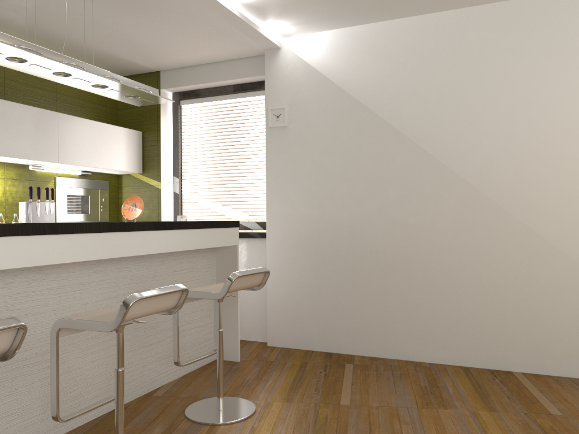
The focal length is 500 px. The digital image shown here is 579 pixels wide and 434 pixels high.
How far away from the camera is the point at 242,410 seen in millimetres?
2971

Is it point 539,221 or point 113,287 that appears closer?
point 113,287

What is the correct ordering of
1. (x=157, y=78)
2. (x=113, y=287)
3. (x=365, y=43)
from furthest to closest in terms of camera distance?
(x=157, y=78) → (x=365, y=43) → (x=113, y=287)

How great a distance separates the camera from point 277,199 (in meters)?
4.48

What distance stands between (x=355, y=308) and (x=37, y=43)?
139 inches

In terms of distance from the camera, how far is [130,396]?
3170 millimetres

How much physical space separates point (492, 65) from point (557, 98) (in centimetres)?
52

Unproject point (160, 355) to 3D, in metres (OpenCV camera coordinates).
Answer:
(-0.89, 0.95, 3.44)

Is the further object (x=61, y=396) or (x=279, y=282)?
(x=279, y=282)

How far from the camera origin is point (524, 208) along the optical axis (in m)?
3.68

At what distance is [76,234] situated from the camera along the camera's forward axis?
2.53m

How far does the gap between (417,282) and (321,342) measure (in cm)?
99

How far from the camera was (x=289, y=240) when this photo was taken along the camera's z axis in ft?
14.5

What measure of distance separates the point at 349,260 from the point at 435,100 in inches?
57.2

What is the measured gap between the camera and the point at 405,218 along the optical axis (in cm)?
402

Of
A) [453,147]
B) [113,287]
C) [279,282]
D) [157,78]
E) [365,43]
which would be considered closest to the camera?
[113,287]

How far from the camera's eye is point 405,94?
402cm

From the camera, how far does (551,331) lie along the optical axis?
3.61 m

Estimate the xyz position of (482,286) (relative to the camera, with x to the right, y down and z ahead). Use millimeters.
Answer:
(1461, 524, 3793)

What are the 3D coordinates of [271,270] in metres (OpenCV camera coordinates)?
(-0.17, 0.48, 4.51)

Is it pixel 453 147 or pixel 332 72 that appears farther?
pixel 332 72

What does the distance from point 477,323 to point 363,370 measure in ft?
3.09

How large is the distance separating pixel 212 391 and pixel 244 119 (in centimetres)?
267
